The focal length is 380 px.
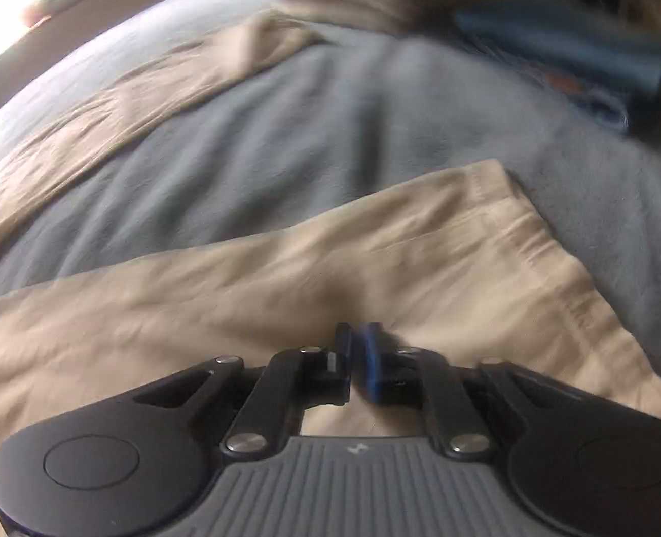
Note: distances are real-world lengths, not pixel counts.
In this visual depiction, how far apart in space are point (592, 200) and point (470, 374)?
0.116 metres

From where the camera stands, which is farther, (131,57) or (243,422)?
(131,57)

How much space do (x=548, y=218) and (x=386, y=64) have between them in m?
0.169

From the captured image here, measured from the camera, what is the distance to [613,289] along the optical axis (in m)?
0.114

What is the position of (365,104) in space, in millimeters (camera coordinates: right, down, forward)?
(20, -98, 210)

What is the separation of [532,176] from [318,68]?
17.8 cm

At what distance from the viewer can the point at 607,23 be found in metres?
0.183

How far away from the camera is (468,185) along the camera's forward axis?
157 millimetres

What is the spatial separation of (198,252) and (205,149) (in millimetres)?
86

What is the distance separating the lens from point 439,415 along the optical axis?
0.065 m

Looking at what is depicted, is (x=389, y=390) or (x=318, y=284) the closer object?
(x=389, y=390)

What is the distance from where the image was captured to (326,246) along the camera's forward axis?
0.151 m

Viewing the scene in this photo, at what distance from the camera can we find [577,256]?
0.125 metres

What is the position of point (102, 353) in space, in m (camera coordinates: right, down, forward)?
(-0.101, 0.038, 0.142)

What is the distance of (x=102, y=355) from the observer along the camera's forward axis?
0.141 metres

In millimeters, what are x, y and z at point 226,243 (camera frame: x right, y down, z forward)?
(-46, -11, 163)

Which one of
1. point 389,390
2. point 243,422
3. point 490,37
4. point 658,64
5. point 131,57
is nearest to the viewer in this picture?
point 243,422

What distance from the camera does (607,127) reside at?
0.166 meters

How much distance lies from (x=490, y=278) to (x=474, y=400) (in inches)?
2.56

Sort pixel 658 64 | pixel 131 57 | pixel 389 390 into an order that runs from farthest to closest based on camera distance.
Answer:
pixel 131 57 → pixel 658 64 → pixel 389 390

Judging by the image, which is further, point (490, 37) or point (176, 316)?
point (490, 37)

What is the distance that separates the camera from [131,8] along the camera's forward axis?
3.880 ft

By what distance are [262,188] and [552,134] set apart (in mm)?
157
